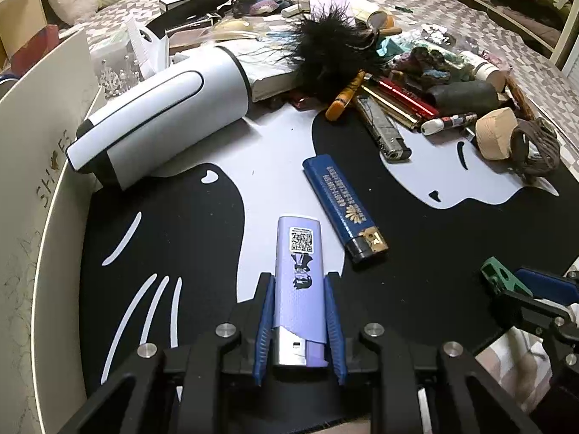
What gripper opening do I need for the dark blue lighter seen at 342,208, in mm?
To fit around the dark blue lighter seen at 342,208, the fingers should spread 23 mm.
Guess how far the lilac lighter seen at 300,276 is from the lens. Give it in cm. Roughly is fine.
From where the picture was taken, the lilac lighter seen at 300,276 is about 12 cm away.
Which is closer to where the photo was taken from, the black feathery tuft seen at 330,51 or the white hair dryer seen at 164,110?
Of the black feathery tuft seen at 330,51 and the white hair dryer seen at 164,110, the lower depth value goes to the white hair dryer.
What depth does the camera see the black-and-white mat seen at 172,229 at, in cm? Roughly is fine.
Seen from the camera, the black-and-white mat seen at 172,229 lies at a depth of 15 cm.
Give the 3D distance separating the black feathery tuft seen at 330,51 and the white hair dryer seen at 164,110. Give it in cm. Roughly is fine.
The black feathery tuft seen at 330,51 and the white hair dryer seen at 164,110 are 16 cm apart.
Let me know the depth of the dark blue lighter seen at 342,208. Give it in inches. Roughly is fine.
The dark blue lighter seen at 342,208 sits 6 in from the camera.
